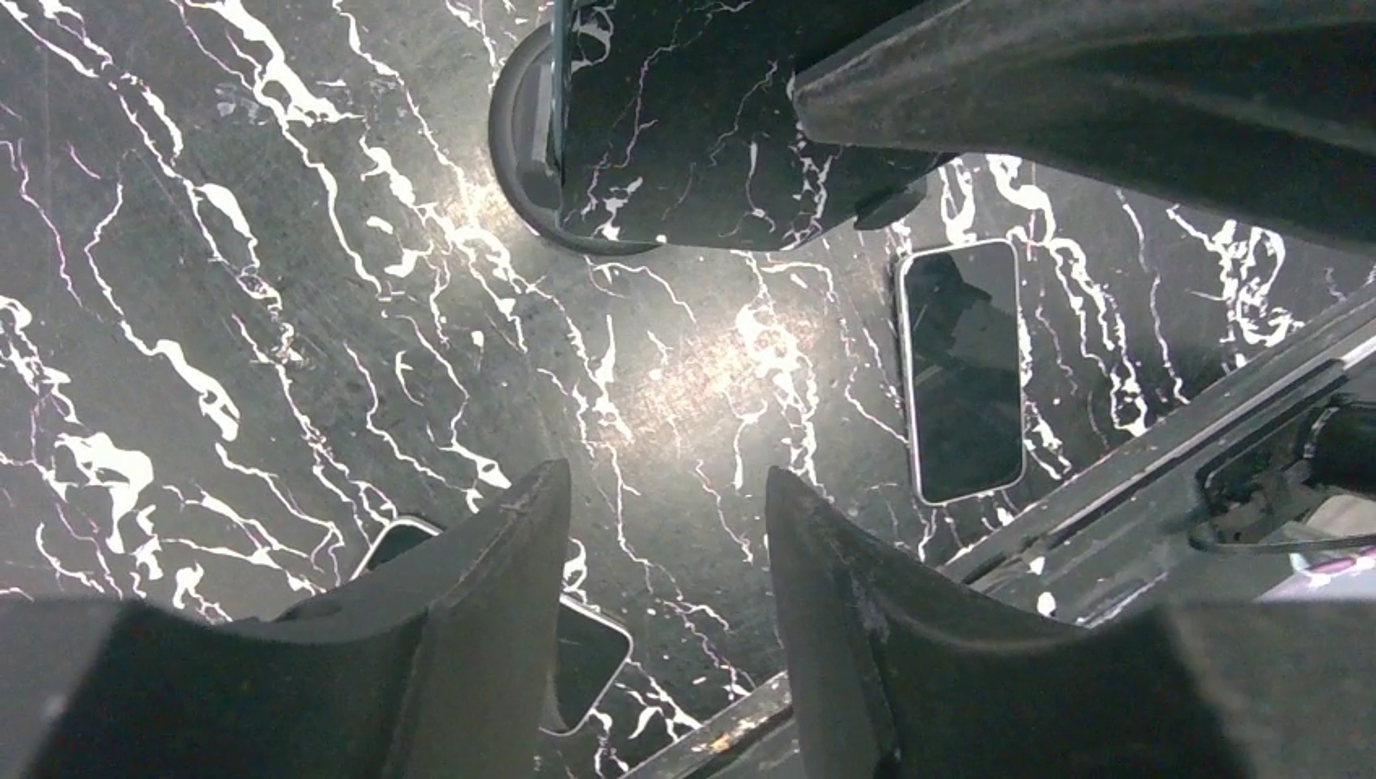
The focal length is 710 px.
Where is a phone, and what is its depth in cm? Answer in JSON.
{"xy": [958, 279], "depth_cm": 39.1}
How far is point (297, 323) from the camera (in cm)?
32.6
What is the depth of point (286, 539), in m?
0.343
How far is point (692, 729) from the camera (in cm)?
41.3
